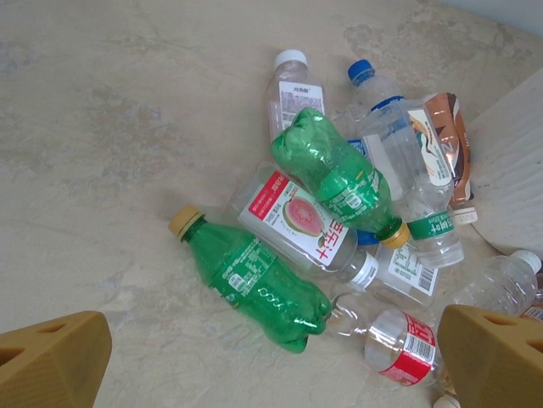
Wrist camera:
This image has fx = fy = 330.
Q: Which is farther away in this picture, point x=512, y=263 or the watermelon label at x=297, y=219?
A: Farther: point x=512, y=263
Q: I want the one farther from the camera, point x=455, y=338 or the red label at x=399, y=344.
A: the red label at x=399, y=344
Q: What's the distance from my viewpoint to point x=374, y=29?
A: I'd say 19.9 in.
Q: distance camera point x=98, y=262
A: Depth: 11.7 in.
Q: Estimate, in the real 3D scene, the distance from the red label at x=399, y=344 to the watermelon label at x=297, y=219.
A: That's roughly 5.5 in.
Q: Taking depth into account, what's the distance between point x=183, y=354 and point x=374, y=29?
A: My estimate is 20.2 in.
